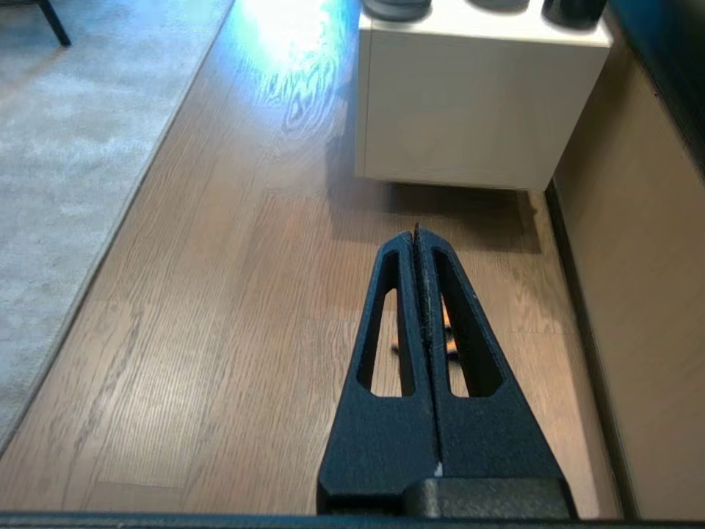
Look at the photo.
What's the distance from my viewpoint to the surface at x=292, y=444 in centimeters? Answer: 72.0 centimeters
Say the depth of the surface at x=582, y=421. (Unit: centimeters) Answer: 75.1 centimeters
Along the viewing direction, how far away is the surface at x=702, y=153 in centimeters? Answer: 56.2 centimeters
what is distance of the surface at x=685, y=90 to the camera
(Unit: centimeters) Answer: 60.6 centimeters
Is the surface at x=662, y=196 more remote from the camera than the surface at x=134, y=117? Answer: No
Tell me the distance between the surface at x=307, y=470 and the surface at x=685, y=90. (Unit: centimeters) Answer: 75.6 centimeters
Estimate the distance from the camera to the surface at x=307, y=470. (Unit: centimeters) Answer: 69.9 centimeters
